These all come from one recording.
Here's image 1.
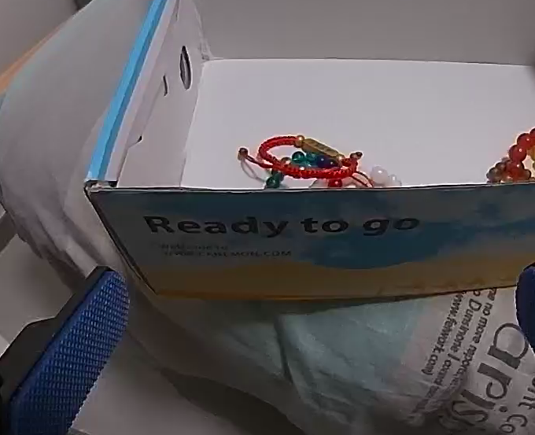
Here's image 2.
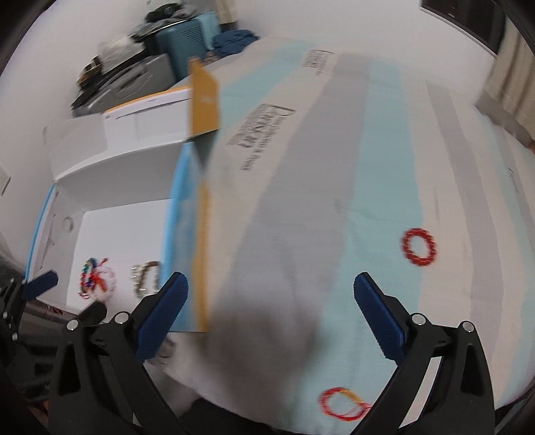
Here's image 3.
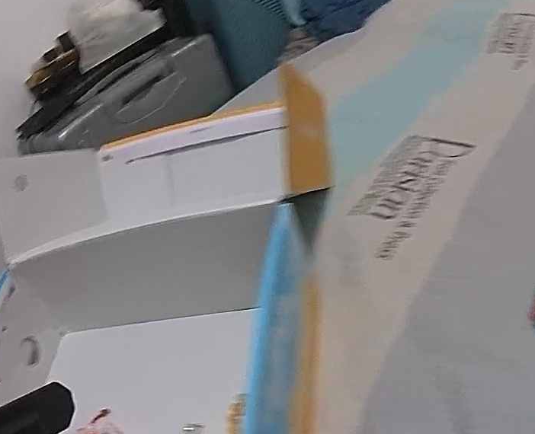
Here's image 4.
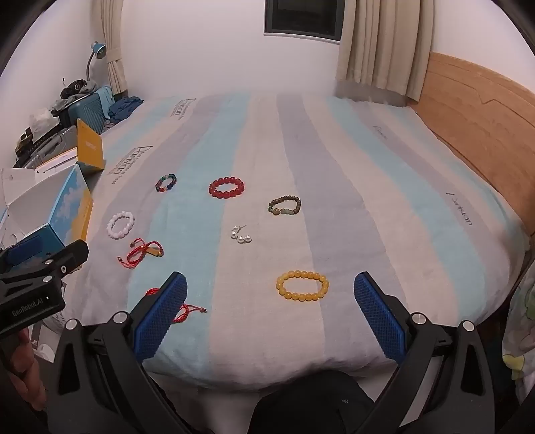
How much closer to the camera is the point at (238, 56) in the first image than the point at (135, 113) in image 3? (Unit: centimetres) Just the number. 50.3
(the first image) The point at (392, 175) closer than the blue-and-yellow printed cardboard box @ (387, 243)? no
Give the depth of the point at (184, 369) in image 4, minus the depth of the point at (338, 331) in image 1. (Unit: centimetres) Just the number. -9.9
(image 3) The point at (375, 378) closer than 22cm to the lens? no
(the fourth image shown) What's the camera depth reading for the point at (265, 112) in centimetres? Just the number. 88.8
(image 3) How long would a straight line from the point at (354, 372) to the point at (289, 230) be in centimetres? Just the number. 12.8
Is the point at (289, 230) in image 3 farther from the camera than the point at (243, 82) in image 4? no
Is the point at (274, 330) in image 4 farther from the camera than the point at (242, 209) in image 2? no
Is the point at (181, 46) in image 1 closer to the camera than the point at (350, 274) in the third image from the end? no
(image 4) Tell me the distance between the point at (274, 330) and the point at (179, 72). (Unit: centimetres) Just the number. 143.4
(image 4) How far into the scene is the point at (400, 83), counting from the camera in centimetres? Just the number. 95.9
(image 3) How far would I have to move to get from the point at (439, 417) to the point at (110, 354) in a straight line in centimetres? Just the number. 35.1
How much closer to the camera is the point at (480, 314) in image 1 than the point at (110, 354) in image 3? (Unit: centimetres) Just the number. 19.8
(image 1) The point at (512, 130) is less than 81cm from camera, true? yes
